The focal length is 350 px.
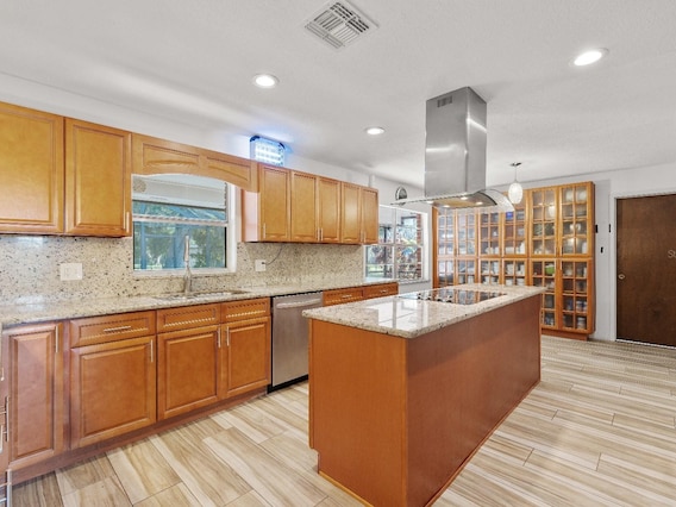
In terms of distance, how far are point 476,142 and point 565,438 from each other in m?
2.13

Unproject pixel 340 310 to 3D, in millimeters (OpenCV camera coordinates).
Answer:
(15, 328, 2065)

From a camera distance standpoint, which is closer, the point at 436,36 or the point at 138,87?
the point at 436,36

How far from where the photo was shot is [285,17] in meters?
1.76

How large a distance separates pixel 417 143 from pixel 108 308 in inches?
123

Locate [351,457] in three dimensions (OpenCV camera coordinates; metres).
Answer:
(0.07, 1.05, 1.83)

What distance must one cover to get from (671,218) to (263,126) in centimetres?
514

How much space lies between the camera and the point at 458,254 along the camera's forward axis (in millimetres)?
6116

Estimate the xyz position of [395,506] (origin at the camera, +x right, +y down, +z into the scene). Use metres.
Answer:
(0.26, 1.16, 1.64)

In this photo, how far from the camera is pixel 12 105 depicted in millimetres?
2064

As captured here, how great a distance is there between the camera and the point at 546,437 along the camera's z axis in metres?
2.40

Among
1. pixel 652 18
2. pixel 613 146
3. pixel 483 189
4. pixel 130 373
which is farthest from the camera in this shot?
pixel 613 146

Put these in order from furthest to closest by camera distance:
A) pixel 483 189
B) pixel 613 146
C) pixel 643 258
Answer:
pixel 643 258 > pixel 613 146 > pixel 483 189

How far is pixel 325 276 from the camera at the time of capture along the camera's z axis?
4396 mm

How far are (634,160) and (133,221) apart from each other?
18.2ft

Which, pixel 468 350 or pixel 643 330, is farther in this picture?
pixel 643 330

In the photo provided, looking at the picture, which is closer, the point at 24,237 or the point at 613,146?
the point at 24,237

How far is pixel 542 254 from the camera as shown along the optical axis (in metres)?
5.28

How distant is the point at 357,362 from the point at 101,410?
161 cm

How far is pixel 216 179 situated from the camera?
3124 millimetres

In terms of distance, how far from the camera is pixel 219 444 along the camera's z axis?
2.28 meters

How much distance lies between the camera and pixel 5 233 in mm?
2223

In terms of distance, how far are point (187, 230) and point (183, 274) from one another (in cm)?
43
